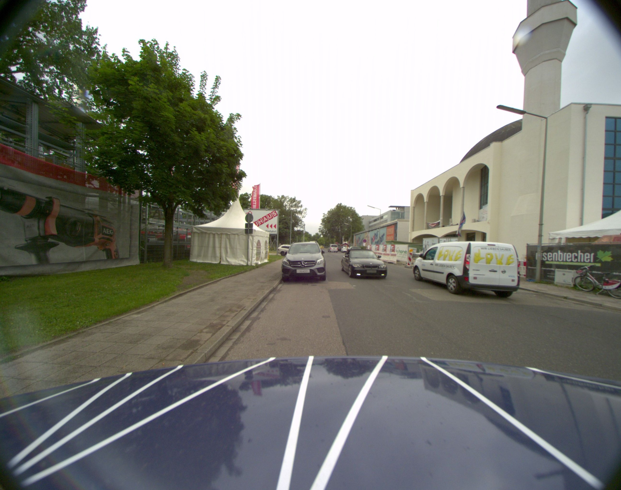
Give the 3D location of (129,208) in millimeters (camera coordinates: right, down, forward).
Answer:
(-8674, -1847, 10379)

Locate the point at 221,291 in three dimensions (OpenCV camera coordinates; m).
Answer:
(-3.00, 1.48, 7.29)

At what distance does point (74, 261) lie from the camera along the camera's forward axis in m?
8.05

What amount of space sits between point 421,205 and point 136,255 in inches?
1546

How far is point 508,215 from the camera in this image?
19495 millimetres

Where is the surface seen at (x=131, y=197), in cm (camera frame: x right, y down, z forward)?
(-775, -216, 938)

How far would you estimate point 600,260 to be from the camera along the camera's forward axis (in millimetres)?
8895

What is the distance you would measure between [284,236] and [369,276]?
62.3 metres

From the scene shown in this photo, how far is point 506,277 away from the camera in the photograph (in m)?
6.05

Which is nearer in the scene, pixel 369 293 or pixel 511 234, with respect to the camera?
pixel 369 293

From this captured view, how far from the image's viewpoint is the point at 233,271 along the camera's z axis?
37.5ft

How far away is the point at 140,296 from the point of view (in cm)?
602

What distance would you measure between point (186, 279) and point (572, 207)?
2410 cm

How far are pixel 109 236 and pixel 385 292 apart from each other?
1161 cm

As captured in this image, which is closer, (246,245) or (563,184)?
(246,245)

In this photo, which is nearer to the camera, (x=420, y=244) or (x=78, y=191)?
(x=78, y=191)

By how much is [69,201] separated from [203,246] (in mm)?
6457

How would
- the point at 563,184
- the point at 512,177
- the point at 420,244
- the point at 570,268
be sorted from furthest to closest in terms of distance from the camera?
the point at 420,244 > the point at 512,177 > the point at 563,184 > the point at 570,268

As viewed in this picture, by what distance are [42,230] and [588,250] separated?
67.7 feet

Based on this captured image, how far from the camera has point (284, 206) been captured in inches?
3077

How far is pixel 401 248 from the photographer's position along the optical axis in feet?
78.7

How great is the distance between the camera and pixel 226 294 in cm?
703

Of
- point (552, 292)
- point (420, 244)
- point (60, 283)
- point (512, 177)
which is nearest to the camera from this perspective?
point (60, 283)
